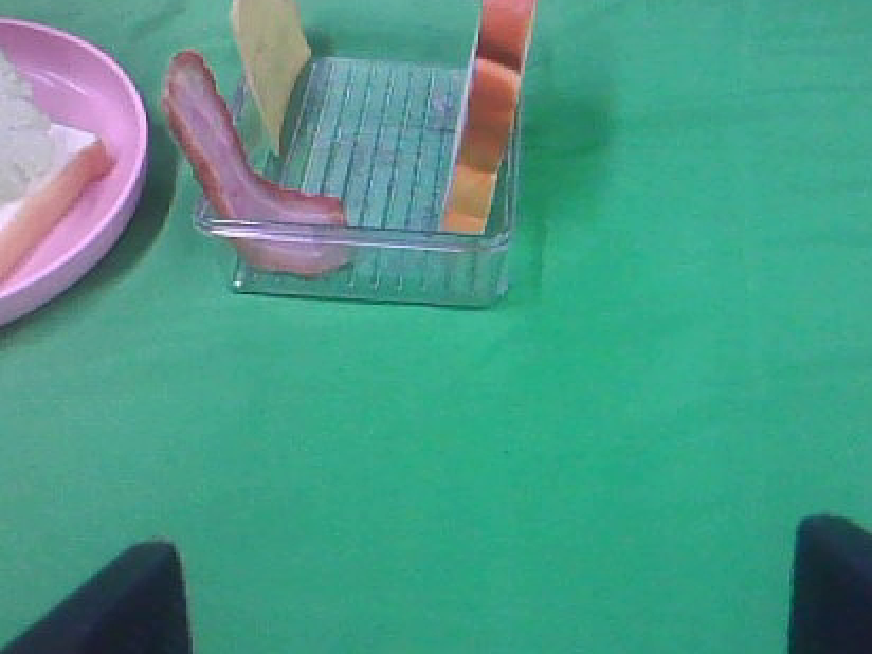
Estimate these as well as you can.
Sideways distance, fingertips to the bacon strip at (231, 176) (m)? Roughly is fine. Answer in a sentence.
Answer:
Measured sideways from the fingers, the position of the bacon strip at (231, 176) is 0.10 m left.
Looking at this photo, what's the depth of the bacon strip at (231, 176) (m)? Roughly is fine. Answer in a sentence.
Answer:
The distance from the camera to the bacon strip at (231, 176) is 0.45 m.
